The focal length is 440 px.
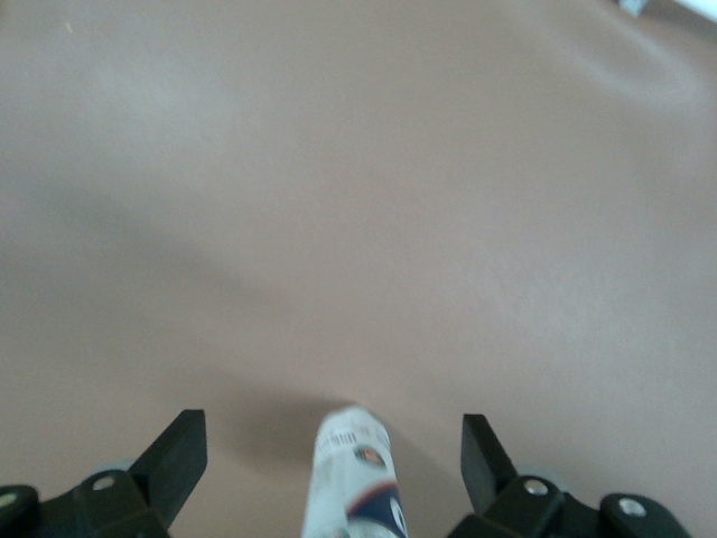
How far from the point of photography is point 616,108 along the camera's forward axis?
45.1 cm

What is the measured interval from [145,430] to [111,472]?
0.400 metres

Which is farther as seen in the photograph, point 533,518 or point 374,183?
point 374,183

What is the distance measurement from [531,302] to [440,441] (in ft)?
0.584

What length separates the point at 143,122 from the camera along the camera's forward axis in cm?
44.0

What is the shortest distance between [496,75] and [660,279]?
0.915 ft

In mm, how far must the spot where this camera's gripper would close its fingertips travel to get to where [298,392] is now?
307

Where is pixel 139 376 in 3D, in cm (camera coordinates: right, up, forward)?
(-23.4, -10.7, 45.3)

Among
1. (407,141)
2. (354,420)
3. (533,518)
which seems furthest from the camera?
(407,141)

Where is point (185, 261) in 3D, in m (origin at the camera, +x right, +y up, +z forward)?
(-0.183, 0.013, 0.448)

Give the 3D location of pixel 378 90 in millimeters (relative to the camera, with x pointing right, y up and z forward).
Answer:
(16, 188, 444)

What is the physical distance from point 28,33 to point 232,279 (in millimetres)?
317

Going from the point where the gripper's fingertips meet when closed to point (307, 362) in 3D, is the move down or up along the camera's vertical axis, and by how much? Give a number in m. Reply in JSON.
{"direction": "down", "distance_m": 0.031}

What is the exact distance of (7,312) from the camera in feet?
1.463

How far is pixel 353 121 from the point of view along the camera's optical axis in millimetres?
445

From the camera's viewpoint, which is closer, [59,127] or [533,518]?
[533,518]

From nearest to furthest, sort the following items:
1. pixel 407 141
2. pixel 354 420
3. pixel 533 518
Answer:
pixel 533 518 → pixel 354 420 → pixel 407 141

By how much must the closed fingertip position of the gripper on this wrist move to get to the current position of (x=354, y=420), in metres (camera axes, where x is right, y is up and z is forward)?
(0.003, -0.080, 0.256)

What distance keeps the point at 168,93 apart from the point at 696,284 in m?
0.591

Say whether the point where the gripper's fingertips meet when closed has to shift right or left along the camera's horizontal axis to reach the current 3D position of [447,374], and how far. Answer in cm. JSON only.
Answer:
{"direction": "right", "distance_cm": 10.2}

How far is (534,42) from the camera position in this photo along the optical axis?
0.445 m

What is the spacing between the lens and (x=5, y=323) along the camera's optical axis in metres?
0.446

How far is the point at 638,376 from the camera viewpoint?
0.469m

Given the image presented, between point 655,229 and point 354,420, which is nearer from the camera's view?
point 354,420

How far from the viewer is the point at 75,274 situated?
446mm

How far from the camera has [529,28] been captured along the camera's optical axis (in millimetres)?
444

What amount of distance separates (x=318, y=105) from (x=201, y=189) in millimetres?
148
